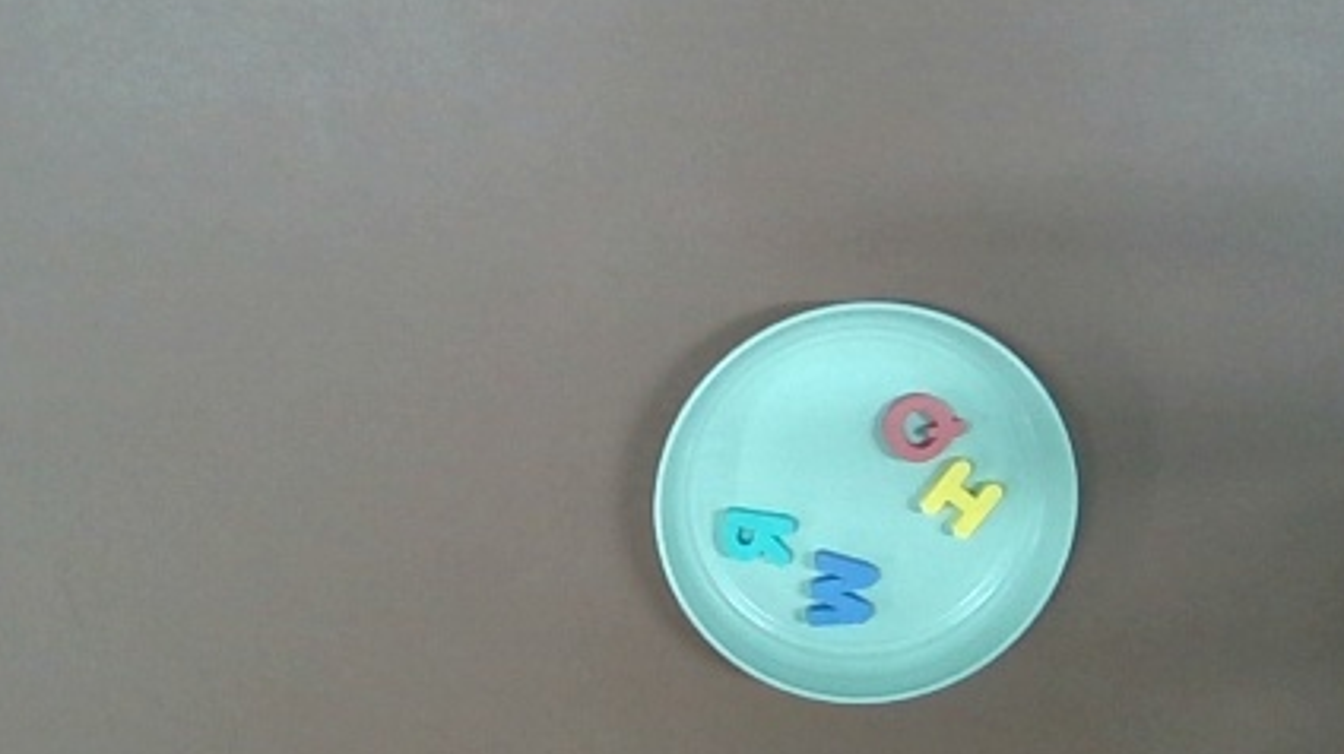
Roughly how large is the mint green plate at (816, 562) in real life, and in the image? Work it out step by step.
Physical size ≈ 20.0 cm
Opposite edges: (654, 502), (1076, 502)
Apparent size = 1076 - 654 = 422 px
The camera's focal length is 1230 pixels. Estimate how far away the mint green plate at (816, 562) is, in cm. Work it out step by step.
Depth = focal length · physical size / apparent size = 1230 · 20.0 / 422 = 58.3 cm
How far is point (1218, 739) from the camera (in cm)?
63.8
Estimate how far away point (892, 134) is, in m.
0.568
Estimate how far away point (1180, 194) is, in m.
0.576
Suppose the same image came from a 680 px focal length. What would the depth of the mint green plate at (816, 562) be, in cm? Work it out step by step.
Depth = focal length · physical size / apparent size = 680 · 20.0 / 422 = 32.2 cm
